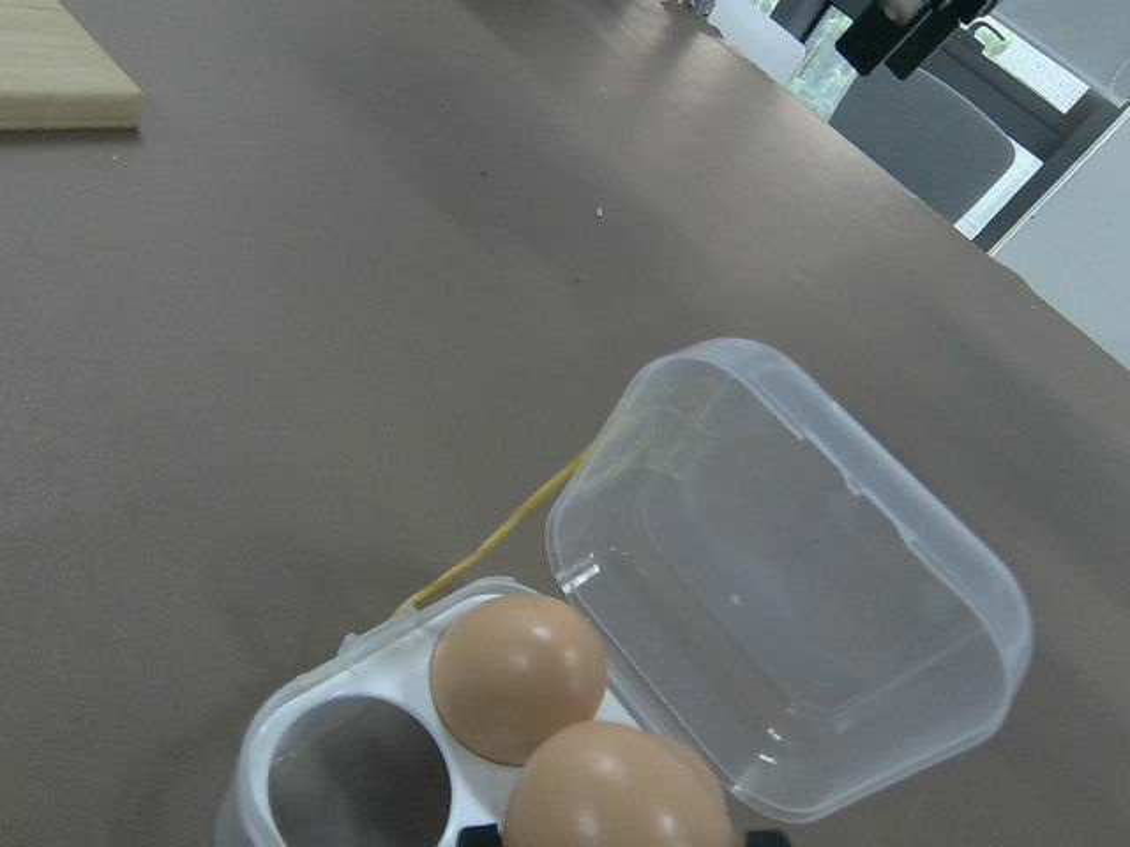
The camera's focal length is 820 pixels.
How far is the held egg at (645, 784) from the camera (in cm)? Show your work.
Actual size ≈ 3.9 cm
Edge pixels: (516, 784), (719, 784)
Apparent size = 719 - 516 = 203 px
Depth = focal length * actual size / apparent size = 820 * 3.9 / 203 = 15.8 cm
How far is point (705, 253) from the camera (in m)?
0.579
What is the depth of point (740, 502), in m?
0.220
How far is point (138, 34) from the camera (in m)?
0.411
